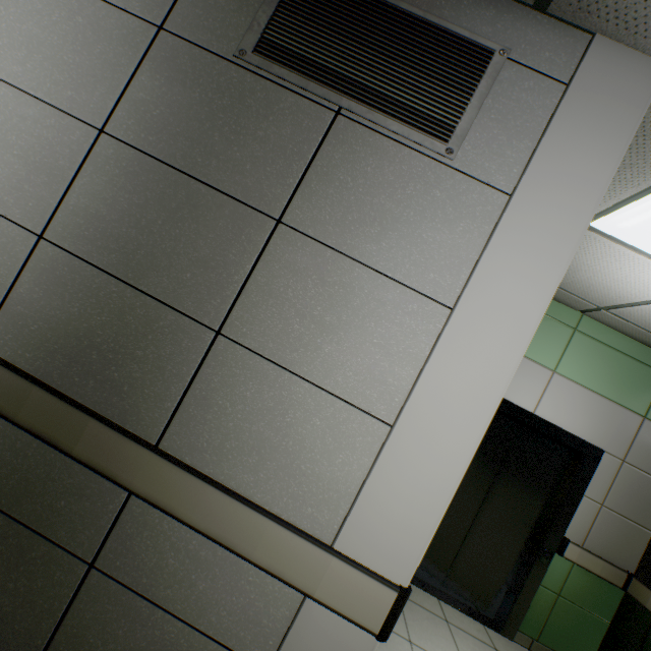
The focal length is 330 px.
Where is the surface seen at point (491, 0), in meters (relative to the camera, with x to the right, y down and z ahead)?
(0.65, -1.28, 1.28)

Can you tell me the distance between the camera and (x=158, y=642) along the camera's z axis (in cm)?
118

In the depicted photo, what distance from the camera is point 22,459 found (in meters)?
1.24

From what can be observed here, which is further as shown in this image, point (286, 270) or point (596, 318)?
point (596, 318)

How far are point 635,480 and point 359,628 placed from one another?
12.4 ft

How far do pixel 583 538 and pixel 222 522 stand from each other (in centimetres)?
397

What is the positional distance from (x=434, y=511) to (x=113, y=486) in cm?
118

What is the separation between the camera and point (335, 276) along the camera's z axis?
124 cm

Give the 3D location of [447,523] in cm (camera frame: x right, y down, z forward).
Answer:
(130, 211, 347)

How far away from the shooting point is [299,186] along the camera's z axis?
4.15ft

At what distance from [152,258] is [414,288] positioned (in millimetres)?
1018

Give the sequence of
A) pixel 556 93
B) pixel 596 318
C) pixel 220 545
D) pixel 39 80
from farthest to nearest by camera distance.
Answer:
pixel 596 318 → pixel 39 80 → pixel 556 93 → pixel 220 545

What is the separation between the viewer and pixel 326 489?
3.91 ft

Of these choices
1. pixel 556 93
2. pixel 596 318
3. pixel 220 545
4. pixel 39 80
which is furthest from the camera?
pixel 596 318

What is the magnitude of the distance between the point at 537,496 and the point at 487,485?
1.74 feet

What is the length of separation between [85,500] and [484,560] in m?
3.86

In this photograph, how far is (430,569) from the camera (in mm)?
3445

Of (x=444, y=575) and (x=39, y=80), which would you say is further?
(x=444, y=575)

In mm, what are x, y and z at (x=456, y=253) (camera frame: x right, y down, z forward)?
(492, -270, 1225)

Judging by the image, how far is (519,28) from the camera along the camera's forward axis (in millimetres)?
1270

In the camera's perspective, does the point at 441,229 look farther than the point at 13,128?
No

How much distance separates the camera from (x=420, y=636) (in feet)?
8.77

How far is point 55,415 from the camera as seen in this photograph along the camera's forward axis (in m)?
1.20
